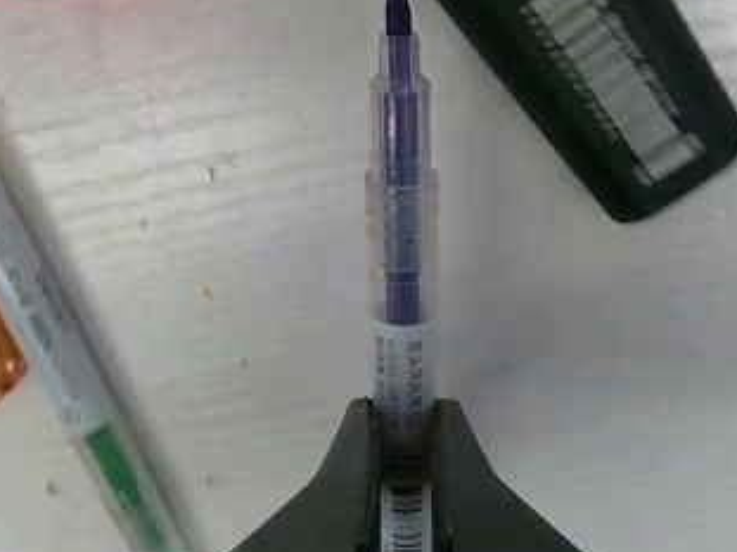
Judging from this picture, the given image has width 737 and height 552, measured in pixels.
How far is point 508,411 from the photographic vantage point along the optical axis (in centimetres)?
16.8

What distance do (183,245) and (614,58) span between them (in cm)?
7.7

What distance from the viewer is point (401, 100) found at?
0.131 meters

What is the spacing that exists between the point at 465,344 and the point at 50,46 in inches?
3.28

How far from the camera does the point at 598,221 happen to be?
15.1cm

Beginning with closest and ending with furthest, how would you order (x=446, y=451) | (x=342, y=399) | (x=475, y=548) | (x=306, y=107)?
(x=475, y=548) → (x=446, y=451) → (x=306, y=107) → (x=342, y=399)

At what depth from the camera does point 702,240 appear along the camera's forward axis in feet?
0.495

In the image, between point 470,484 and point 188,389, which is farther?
point 188,389

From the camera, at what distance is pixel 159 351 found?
0.170 meters

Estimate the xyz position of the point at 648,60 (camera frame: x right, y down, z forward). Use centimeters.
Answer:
(3.9, -3.0, 12.7)

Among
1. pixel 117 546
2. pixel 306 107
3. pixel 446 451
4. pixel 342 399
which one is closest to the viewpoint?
pixel 446 451

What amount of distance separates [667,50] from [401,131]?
0.038 m

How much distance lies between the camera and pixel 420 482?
0.139 meters

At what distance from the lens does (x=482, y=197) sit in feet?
0.498

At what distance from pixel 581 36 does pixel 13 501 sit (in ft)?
0.463

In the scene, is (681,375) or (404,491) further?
(681,375)

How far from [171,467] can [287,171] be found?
0.066 metres

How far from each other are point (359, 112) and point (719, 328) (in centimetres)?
7.2

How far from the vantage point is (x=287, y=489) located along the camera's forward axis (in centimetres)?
18.1

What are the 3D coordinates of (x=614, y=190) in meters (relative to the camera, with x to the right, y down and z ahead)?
(0.037, -0.013, 0.138)

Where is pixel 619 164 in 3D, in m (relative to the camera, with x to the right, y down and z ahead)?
(0.037, -0.016, 0.135)

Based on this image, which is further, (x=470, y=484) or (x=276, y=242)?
(x=276, y=242)

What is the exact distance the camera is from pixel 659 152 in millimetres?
133
